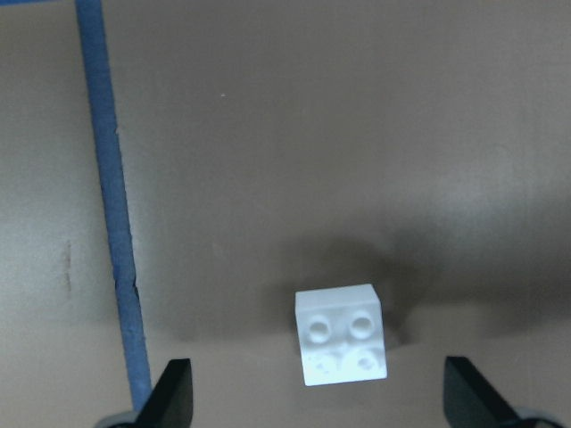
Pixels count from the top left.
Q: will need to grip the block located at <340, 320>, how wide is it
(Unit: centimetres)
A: 3.2
